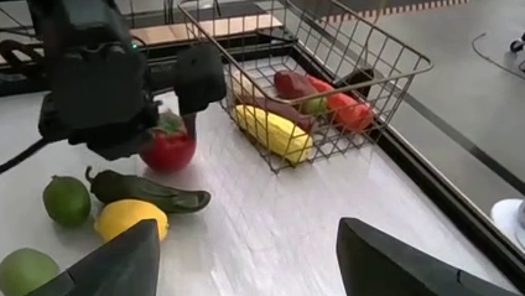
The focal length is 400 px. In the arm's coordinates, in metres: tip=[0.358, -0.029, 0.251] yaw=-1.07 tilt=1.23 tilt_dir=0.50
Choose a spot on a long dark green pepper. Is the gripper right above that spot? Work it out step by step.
Long dark green pepper: pixel (151, 192)
Where the gripper would land: below the image
Error right in the image ≈ -0.072 m
Error up in the image ≈ 0.237 m
Image right, in the arm's axes = (cos(yaw), sin(yaw)) = (cos(-1.07), sin(-1.07)) = (0.480, -0.877)
Image up, in the arm's axes = (-sin(yaw), cos(yaw)) = (0.877, 0.480)
Move = error right × image right + error up × image up = -0.072 × (0.480, -0.877) + 0.237 × (0.877, 0.480) = (0.173, 0.177) m
New position = tip + move = (0.358, -0.029) + (0.173, 0.177) = (0.531, 0.148) m
Distance to move = √(0.173² + 0.177²) = 0.248 m
Lined up (within 0.02 m)? 0.248 ≥ 0.02, so no
